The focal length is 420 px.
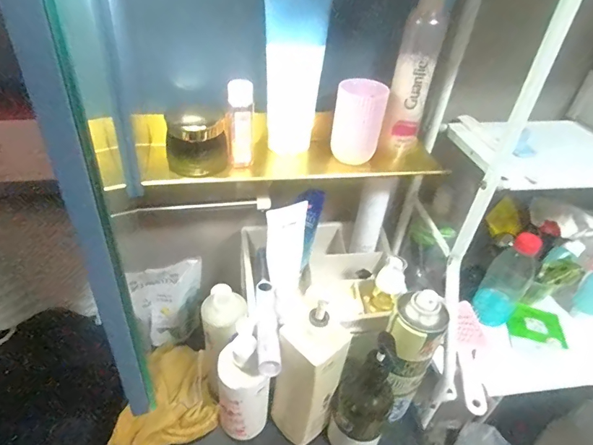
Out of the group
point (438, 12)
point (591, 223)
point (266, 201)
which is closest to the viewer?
point (438, 12)

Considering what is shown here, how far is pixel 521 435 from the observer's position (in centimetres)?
124.9

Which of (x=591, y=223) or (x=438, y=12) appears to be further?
(x=591, y=223)

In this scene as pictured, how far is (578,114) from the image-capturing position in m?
0.641

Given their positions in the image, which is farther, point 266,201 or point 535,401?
point 535,401

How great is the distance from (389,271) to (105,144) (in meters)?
0.419

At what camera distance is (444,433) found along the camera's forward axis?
121.6cm

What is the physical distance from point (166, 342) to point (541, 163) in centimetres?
62.4

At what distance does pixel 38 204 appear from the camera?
0.557m

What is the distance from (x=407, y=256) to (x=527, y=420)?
0.841 metres

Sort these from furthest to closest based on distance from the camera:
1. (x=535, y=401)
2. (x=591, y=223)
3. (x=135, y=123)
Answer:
(x=535, y=401) → (x=591, y=223) → (x=135, y=123)

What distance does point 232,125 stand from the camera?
485 mm

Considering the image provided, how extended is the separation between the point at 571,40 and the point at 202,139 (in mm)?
544

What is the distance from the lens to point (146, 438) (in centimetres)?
57.9

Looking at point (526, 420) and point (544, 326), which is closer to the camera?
point (544, 326)

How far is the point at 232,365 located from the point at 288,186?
28.2 cm

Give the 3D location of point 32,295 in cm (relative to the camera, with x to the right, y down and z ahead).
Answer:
(-37.7, 10.4, 57.9)

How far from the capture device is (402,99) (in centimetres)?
52.4

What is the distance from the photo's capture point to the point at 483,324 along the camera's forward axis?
74.0cm

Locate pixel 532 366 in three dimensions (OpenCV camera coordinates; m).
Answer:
(0.372, 0.228, 0.687)

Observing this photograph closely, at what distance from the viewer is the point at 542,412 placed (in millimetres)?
1222

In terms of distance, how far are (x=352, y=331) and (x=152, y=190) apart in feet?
1.125

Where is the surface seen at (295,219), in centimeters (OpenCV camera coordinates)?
(-0.3, -0.4, 56.4)
